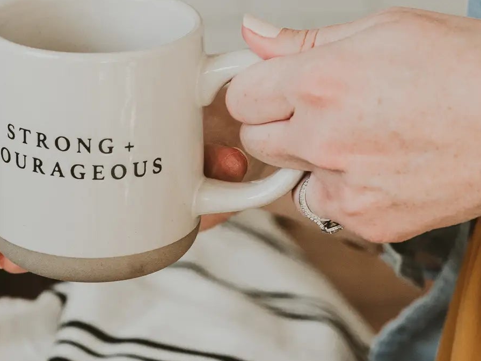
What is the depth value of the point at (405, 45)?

19.7 inches

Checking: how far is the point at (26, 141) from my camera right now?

20.2 inches

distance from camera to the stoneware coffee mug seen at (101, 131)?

19.8 inches

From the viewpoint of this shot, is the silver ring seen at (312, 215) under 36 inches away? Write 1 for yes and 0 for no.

1

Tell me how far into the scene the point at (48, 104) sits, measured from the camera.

19.8 inches

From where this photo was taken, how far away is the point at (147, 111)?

19.9 inches

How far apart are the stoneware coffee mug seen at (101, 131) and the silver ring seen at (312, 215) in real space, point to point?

3.8 inches

